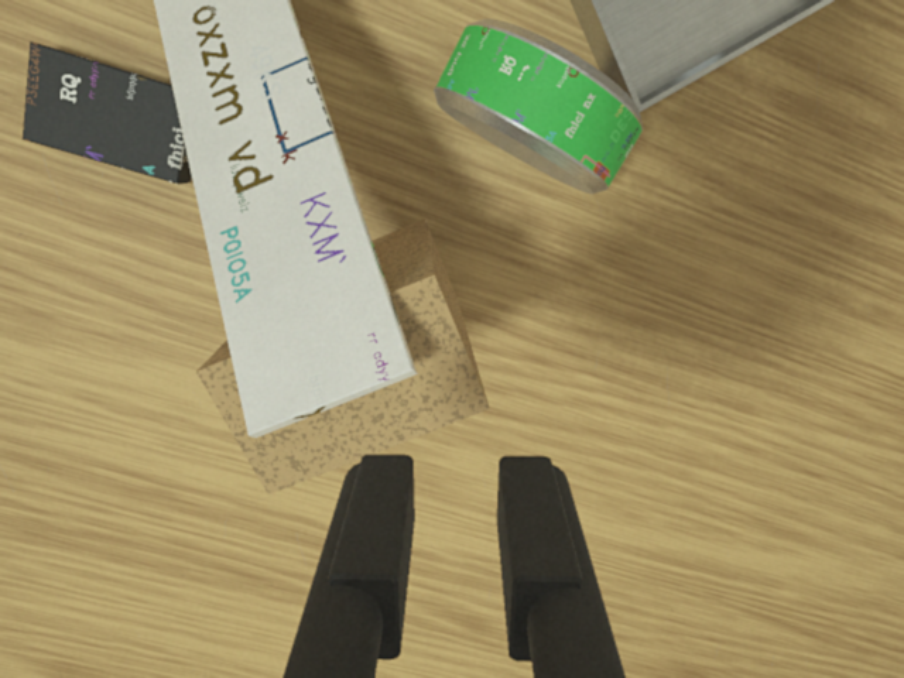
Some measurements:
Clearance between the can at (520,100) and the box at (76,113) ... 10.9 cm
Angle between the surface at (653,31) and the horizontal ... 0°
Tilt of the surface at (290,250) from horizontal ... 39°
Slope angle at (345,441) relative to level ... 0°
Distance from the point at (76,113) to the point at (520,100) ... 19.9 cm
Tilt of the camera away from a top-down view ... 18°
